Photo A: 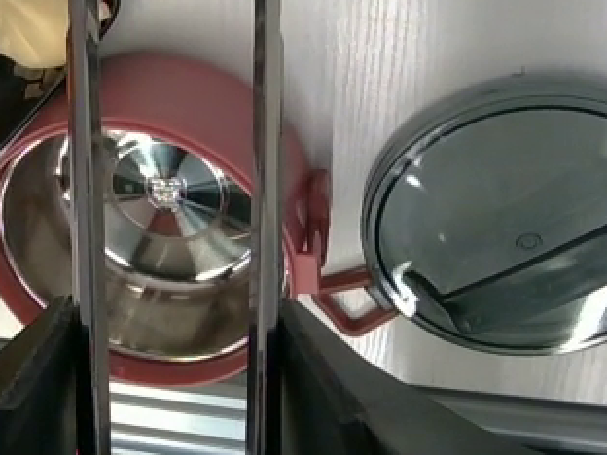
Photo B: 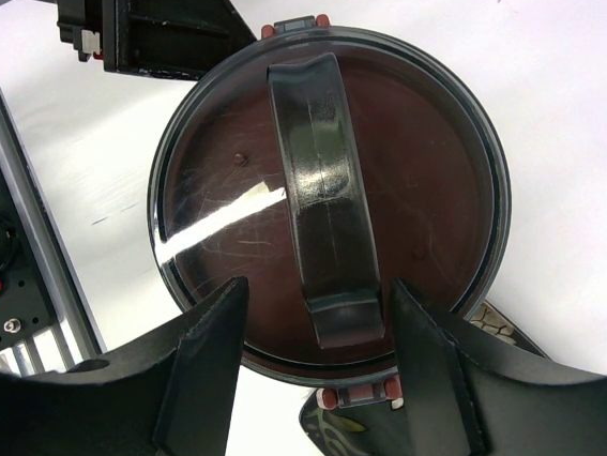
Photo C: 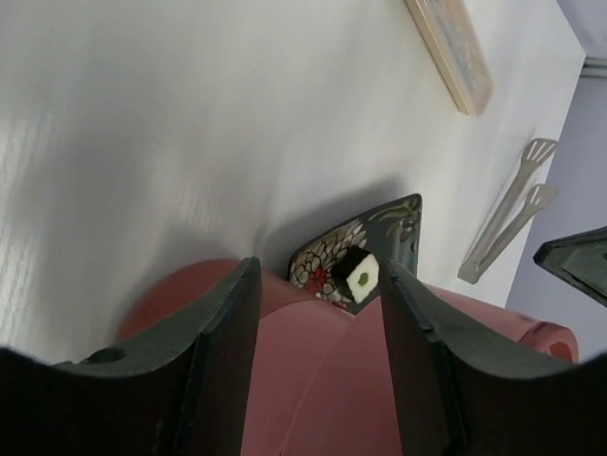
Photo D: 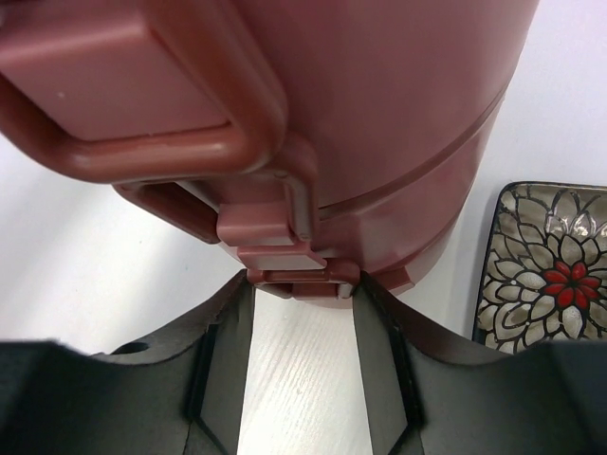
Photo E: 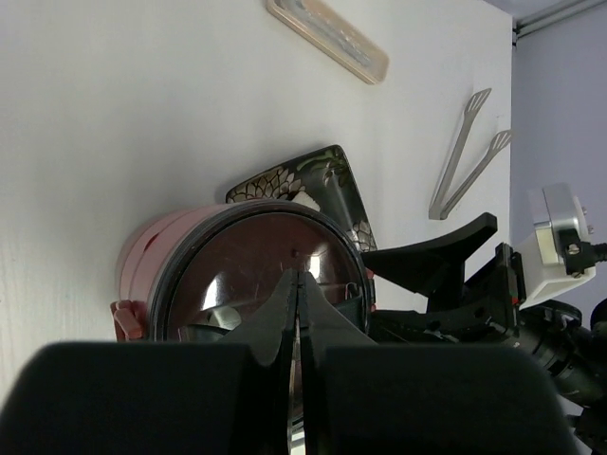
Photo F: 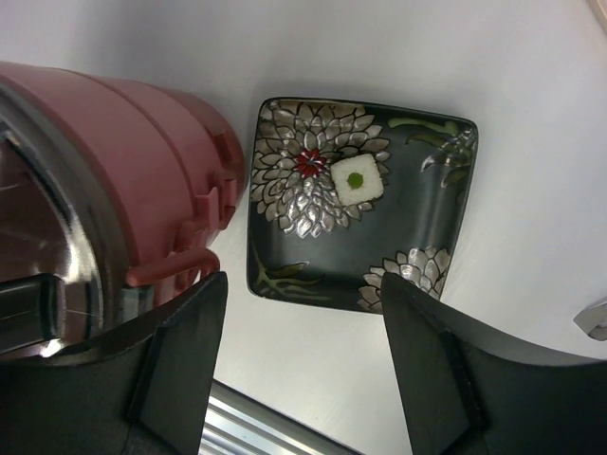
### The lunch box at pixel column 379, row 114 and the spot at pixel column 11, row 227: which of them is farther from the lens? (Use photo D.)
The spot at pixel column 11, row 227.

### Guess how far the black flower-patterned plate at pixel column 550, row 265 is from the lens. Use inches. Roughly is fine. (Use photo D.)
9 inches, roughly.

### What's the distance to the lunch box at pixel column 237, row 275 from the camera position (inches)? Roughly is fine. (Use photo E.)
8 inches.

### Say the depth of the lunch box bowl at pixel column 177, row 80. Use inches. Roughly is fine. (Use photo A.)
Its depth is about 12 inches.

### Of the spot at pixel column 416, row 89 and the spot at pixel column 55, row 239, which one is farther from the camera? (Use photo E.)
The spot at pixel column 416, row 89 is the farther one.

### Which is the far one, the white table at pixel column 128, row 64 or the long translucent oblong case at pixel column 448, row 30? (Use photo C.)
That's the long translucent oblong case.

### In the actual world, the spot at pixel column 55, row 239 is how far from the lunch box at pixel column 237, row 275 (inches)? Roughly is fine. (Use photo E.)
The distance is about 10 inches.

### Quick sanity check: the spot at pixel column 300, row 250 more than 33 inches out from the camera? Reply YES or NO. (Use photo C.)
NO

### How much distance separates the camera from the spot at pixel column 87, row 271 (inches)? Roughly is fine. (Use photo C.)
Its depth is about 11 inches.

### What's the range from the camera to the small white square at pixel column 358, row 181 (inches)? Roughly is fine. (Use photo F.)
It's 13 inches away.

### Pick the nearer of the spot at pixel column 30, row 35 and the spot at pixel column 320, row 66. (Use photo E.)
The spot at pixel column 30, row 35 is the nearer one.

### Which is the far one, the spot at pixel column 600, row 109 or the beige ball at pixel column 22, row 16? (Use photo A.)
Looks like the spot at pixel column 600, row 109.

